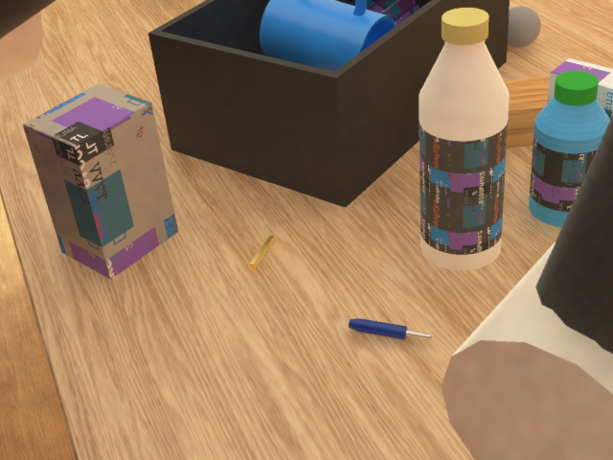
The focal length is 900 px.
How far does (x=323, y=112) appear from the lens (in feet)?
2.341

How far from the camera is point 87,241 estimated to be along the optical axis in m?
0.696

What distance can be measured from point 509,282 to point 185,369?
242 mm

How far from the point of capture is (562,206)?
700mm

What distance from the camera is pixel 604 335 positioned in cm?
30.0

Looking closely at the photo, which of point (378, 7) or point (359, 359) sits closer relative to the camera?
point (359, 359)

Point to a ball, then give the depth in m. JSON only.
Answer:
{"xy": [523, 26], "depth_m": 0.938}

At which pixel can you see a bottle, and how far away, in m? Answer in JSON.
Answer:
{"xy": [564, 145], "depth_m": 0.669}

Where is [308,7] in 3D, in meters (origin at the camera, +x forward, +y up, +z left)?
(0.817, 0.201, -0.002)

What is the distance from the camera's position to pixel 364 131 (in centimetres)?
74.5

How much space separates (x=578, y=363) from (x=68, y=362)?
0.425 meters

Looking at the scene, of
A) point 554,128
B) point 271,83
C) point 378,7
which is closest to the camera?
point 554,128

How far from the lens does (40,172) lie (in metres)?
0.688

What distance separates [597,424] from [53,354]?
436 millimetres

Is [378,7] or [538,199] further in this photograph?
[378,7]

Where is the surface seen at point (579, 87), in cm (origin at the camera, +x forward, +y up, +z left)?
(65.6, 10.2, -19.6)

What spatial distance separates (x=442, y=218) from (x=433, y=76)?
0.106 metres

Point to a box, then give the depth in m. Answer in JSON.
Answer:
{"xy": [103, 177], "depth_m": 0.663}

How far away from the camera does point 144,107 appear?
672 millimetres

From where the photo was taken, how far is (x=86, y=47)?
3.517 feet
